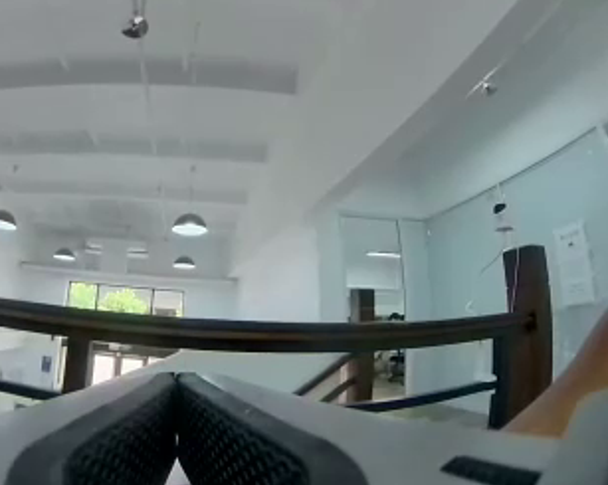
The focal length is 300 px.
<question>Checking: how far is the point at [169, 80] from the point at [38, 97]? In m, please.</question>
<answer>~2.14 m</answer>
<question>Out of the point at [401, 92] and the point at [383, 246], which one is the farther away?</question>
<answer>the point at [383, 246]</answer>
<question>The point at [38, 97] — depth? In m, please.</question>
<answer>~2.99 m</answer>
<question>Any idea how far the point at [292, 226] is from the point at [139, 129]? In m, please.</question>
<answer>~3.11 m</answer>
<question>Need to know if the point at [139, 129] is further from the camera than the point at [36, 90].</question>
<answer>yep</answer>
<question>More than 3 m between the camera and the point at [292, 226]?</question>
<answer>yep</answer>
